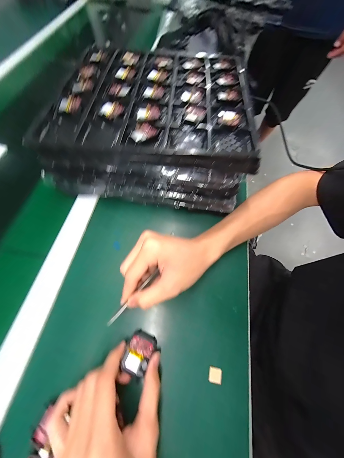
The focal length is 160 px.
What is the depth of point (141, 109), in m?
0.27
